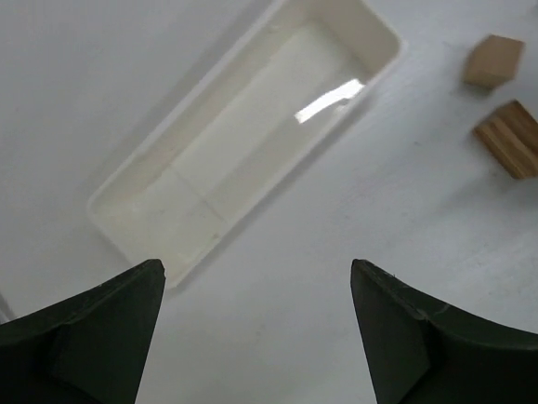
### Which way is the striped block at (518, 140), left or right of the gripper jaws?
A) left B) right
B

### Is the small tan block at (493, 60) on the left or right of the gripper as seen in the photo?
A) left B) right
B

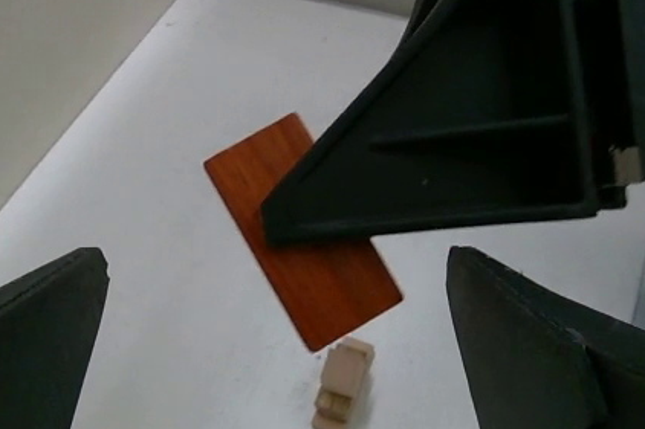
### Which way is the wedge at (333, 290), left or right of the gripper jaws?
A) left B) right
B

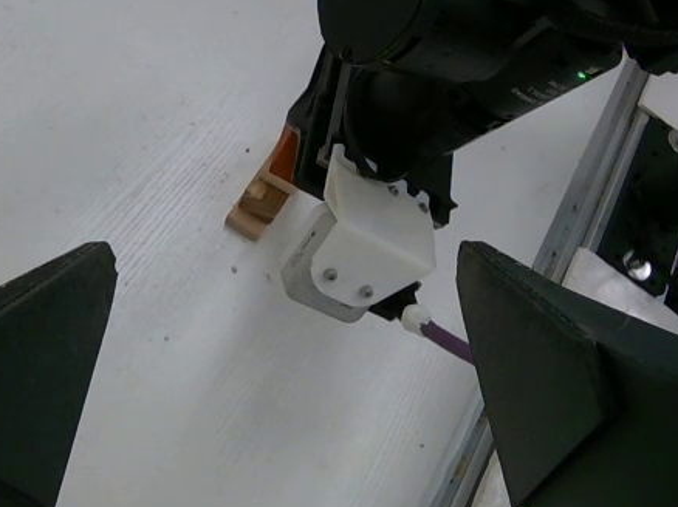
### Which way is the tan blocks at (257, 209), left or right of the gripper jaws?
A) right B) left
B

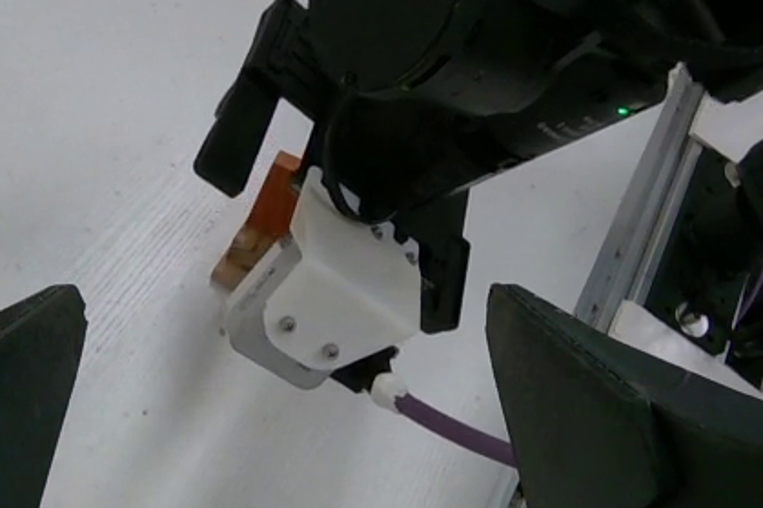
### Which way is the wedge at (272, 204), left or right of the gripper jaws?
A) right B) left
B

